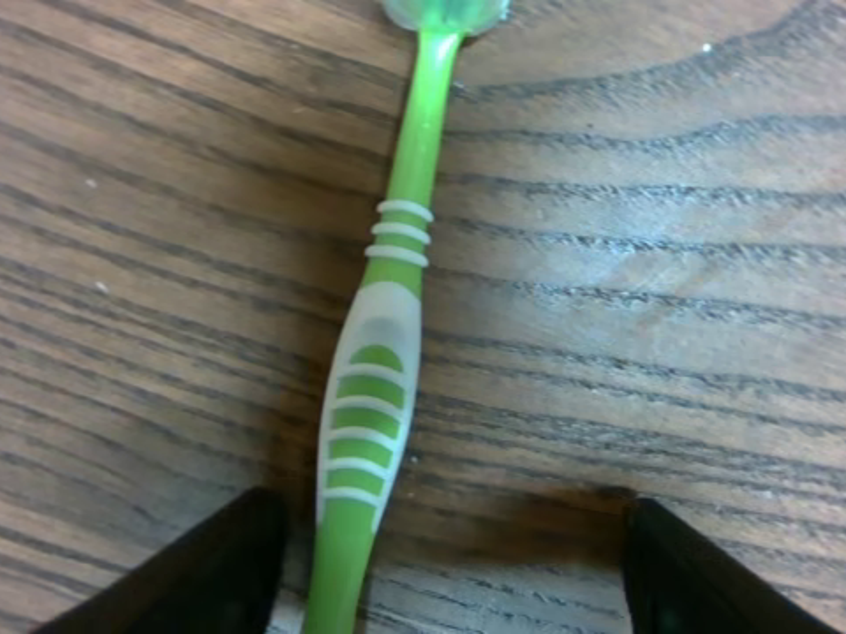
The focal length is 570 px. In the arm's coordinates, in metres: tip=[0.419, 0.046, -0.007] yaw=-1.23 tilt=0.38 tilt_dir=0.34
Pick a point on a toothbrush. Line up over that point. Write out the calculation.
Toothbrush: pixel (372, 379)
Going straight down, the gripper lands at: (444, 518)
Gap right in the image ≈ -0.010 m
Gap up in the image ≈ 0.026 m
Image right, in the arm's axes = (cos(yaw), sin(yaw)) = (cos(-1.23), sin(-1.23)) = (0.334, -0.942)
Image up, in the arm's axes = (-sin(yaw), cos(yaw)) = (0.942, 0.334)
Move = gap right × image right + gap up × image up = -0.010 × (0.334, -0.942) + 0.026 × (0.942, 0.334) = (0.021, 0.018) m
New position = tip + move = (0.419, 0.046) + (0.021, 0.018) = (0.440, 0.064) m
Length of the move = √(0.021² + 0.018²) = 0.028 m
Lined up before the move (within 0.02 m)? 0.028 ≥ 0.02, so no
